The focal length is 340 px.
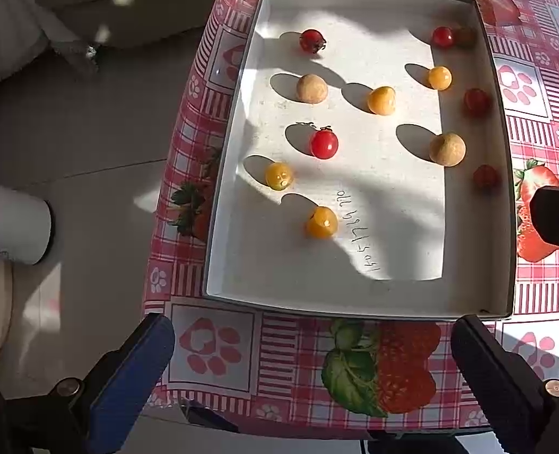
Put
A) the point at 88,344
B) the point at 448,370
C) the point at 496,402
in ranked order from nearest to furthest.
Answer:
1. the point at 496,402
2. the point at 448,370
3. the point at 88,344

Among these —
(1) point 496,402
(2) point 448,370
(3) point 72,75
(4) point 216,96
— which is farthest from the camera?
(3) point 72,75

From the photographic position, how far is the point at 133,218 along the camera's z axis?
3.112 ft

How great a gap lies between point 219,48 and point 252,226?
169 mm

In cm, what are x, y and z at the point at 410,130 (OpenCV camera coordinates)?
(10.5, -7.8, 25.0)

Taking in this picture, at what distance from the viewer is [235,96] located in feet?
0.808

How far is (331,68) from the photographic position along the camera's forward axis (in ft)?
0.898

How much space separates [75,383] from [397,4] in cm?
37.0

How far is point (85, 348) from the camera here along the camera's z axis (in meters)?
0.909

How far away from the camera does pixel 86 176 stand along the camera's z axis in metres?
1.017

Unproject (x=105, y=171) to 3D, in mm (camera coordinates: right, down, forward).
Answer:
(-583, -178, 1003)

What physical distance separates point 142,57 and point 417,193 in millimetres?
1205

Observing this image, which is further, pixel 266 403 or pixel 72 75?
pixel 72 75

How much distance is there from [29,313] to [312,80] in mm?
1287

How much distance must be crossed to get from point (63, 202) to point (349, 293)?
114.4 cm

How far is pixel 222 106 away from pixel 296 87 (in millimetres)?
66

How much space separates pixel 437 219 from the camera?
0.233m

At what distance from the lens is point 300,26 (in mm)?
289

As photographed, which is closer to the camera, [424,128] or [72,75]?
[424,128]

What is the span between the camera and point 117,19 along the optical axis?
0.808 meters

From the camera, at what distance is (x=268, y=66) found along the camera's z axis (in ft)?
0.934

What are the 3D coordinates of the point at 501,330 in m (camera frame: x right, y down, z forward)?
(0.170, 0.082, 0.211)
